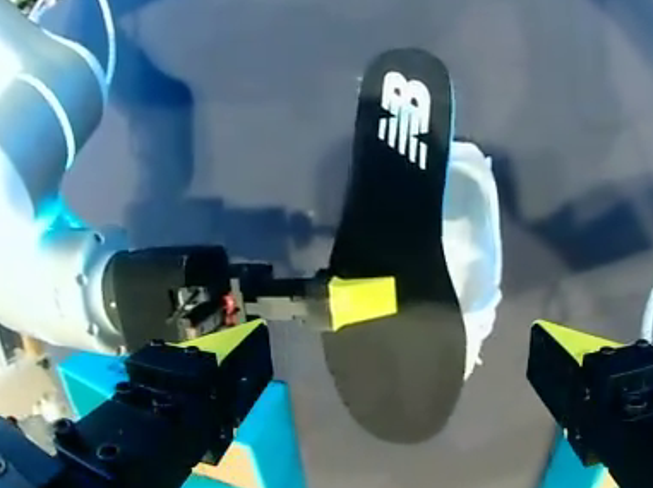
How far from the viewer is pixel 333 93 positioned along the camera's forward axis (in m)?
0.396

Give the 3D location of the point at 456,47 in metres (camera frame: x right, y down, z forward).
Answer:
(0.143, -0.224, 0.349)

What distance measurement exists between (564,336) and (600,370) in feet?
0.075

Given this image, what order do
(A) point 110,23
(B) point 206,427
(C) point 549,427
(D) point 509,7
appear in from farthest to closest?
1. (A) point 110,23
2. (C) point 549,427
3. (D) point 509,7
4. (B) point 206,427

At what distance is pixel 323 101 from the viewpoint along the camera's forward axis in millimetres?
401

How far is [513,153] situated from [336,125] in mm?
207

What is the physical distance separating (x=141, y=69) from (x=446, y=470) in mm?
767

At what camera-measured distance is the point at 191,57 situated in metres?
0.432

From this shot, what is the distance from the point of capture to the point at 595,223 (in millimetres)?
350

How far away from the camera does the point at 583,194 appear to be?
0.347 m

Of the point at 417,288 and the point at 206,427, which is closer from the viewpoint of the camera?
the point at 206,427

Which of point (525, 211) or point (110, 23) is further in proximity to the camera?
point (110, 23)

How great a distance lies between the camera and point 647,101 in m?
0.296

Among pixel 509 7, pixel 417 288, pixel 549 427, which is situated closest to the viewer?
pixel 417 288

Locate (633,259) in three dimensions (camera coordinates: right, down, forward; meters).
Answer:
(0.386, 0.036, 0.344)

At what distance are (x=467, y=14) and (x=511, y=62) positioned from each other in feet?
0.261

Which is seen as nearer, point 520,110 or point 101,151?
point 520,110

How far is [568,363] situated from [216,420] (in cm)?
8.6

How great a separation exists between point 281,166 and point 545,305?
36.8 centimetres

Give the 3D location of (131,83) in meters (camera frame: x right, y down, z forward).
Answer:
(-0.317, -0.228, 0.465)

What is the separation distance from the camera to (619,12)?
0.277 m

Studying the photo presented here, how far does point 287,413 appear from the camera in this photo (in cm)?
48.8

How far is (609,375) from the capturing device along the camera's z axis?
0.049m
